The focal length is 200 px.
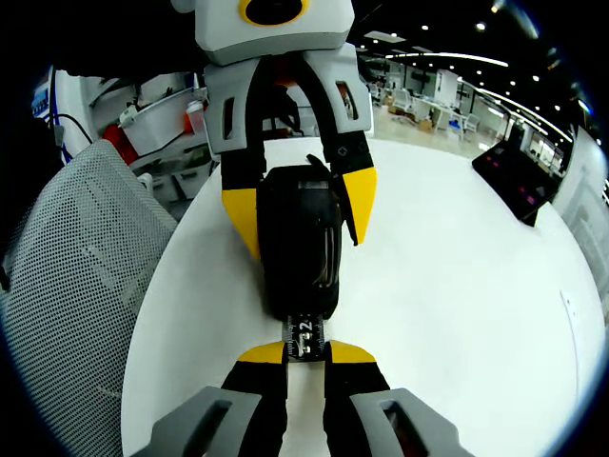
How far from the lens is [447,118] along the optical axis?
2635 millimetres

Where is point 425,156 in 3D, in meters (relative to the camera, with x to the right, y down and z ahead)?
(0.258, -0.186, 0.354)

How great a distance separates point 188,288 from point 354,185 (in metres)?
0.162

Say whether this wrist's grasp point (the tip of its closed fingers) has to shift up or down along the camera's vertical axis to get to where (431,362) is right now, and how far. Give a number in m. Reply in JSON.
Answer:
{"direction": "down", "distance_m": 0.027}

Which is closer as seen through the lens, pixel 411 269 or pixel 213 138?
pixel 213 138

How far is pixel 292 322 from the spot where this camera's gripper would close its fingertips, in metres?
0.016

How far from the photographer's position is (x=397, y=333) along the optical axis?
0.128m

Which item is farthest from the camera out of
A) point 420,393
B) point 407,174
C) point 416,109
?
point 416,109

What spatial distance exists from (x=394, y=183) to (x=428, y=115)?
4084 mm

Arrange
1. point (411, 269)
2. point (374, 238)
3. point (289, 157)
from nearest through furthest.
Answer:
point (411, 269) → point (374, 238) → point (289, 157)

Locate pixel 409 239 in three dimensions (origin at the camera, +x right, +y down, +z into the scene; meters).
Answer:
(0.107, -0.003, 0.191)

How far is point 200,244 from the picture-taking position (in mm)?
196

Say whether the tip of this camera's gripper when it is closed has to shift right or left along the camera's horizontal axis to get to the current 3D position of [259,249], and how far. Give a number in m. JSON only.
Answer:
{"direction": "left", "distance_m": 0.034}

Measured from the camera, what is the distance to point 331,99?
0.296ft

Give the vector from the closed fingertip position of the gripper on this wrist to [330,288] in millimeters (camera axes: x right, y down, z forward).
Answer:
(11, -33, -6)

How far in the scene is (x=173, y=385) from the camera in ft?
0.320

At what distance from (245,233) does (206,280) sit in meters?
0.079

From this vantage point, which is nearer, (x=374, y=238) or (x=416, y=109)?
(x=374, y=238)

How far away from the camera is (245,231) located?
0.121 meters

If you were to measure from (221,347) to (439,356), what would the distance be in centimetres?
16.5

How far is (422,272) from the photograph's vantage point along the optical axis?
0.163 meters

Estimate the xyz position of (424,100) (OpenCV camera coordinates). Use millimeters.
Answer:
(2331, -2794, 2728)

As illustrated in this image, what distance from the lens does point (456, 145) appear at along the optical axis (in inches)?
97.99

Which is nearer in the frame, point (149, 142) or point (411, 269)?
point (411, 269)

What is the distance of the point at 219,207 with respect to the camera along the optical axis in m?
0.241

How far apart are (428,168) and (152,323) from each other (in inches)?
18.22

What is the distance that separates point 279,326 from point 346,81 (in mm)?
167
